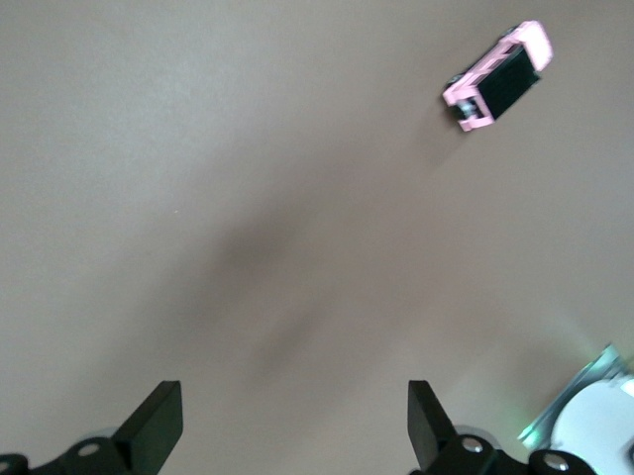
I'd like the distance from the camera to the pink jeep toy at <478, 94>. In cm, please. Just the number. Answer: 35
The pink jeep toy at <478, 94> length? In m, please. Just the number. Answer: 0.12
